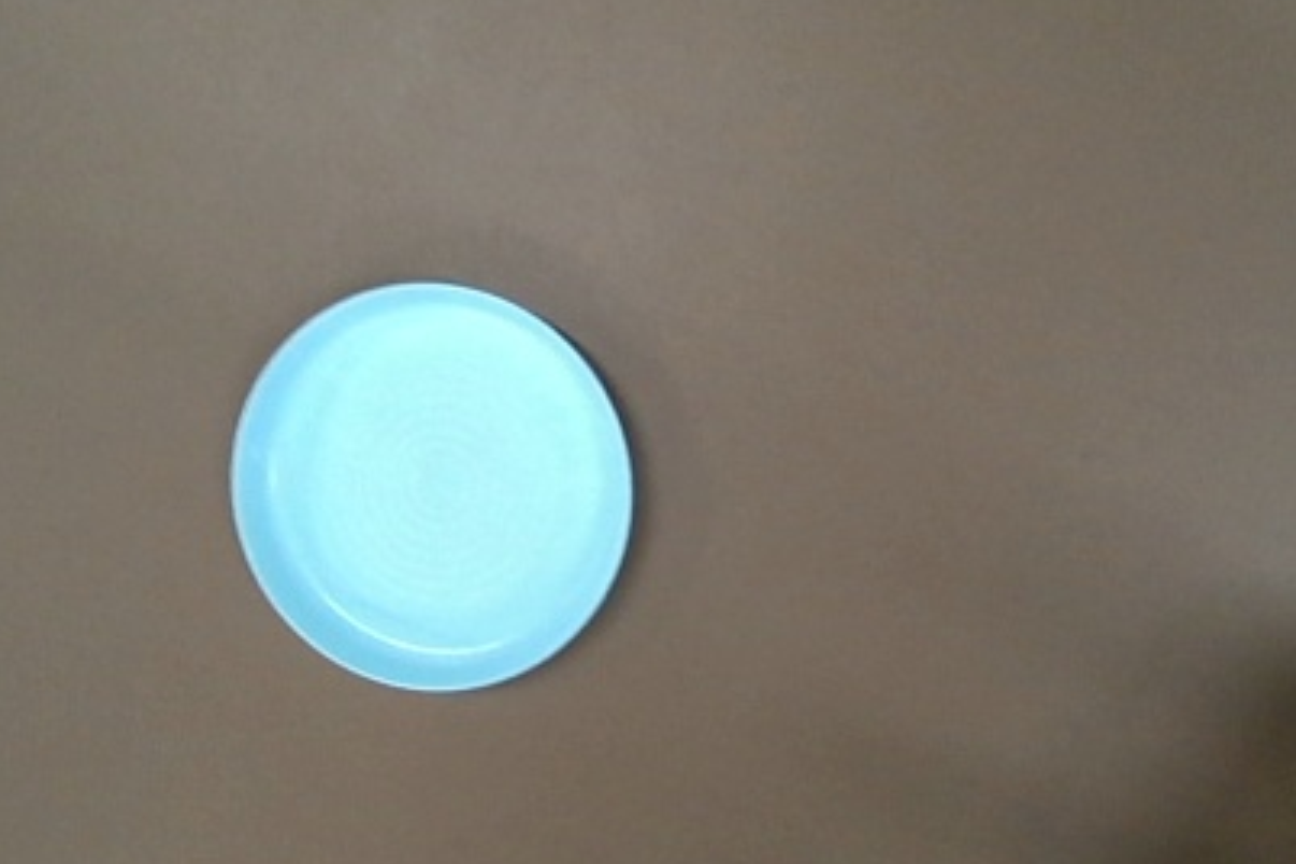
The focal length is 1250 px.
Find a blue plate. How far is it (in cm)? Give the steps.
Pixel: (436, 488)
Endpoints: (433, 285), (433, 691)
Apparent span = 691 - 285 = 406 px
Actual span ≈ 18.5 cm
Depth = focal length · actual span / apparent span = 1250 · 18.5 / 406 = 57.0 cm
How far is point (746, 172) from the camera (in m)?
0.551
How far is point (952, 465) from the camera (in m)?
0.555
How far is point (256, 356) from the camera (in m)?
0.587
